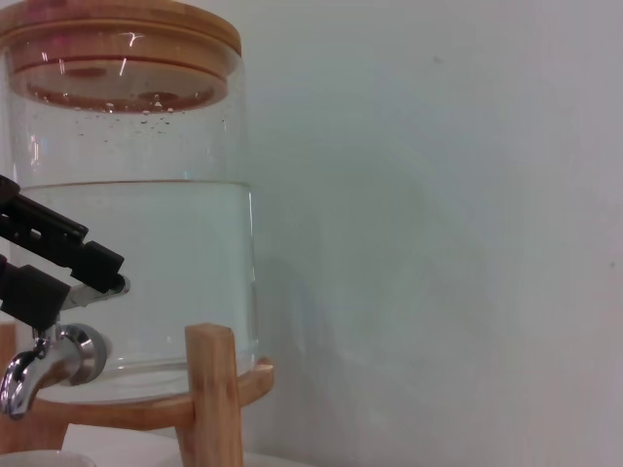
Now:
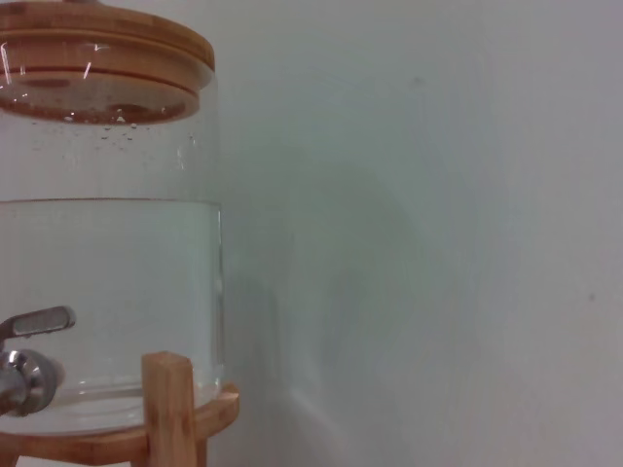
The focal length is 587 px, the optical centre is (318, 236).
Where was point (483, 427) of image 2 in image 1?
[509, 393]
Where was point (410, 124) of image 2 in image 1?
[430, 102]
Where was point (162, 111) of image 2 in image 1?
[195, 96]
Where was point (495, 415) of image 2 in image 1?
[521, 381]
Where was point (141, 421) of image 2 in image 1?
[185, 389]
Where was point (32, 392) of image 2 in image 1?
[85, 363]
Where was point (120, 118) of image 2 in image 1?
[157, 103]
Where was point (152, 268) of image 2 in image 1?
[190, 245]
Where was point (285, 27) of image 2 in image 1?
[305, 13]
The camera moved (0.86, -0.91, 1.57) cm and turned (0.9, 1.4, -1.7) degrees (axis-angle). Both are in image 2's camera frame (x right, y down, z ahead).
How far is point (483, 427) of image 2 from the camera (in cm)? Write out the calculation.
Match in image 1: (509, 393)
Lens distortion: small
Corrected for the turn = (509, 393) rotated by (-0.9, -1.4, 1.7) degrees = (489, 407)
Parallax in y = 407 - 427 = -20 px
Pixels from centre = 407 - 236 = 171 px
Depth = (focal length * move down - pixels from centre * move ahead) / parallax = (587 * (-0.91) - 171 * 1.57) / (-20) = (-534.17 - 268.47) / (-20) = -802.64 / (-20) = 40.1 cm
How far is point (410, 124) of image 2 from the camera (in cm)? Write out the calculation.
Match in image 1: (430, 102)
Lens distortion: small
Corrected for the turn = (430, 102) rotated by (-0.9, -1.4, 1.7) degrees = (419, 115)
Parallax in x = 419 - 410 = 9 px, too small to triangulate
Estimated depth ≈ 41.9 cm
